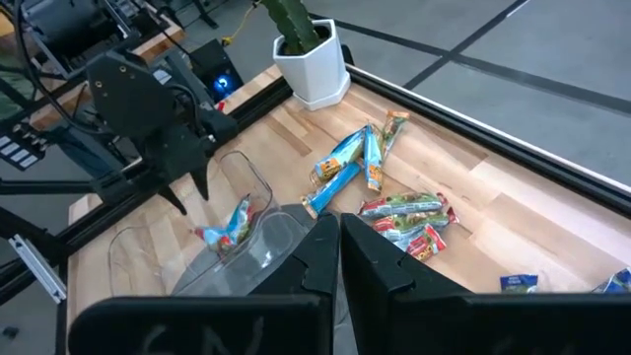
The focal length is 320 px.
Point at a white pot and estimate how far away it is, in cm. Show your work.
Position in the image: (314, 72)
Edges: (283, 74), (342, 57)
Apparent size = √((342 − 283)² + (74 − 57)²) = 61 px
True size ≈ 12.6 cm
Distance = focal length × true size / apparent size = 320 × 12.6 / 61 = 66.1 cm
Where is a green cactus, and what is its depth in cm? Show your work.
Position in the image: (308, 39)
Edges: (278, 29), (309, 16)
Apparent size = √((309 − 278)² + (29 − 16)²) = 34 px
True size ≈ 6.3 cm
Distance = focal length × true size / apparent size = 320 × 6.3 / 34 = 59.3 cm
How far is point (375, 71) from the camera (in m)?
2.192
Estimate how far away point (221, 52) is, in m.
2.043
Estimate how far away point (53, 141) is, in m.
1.514
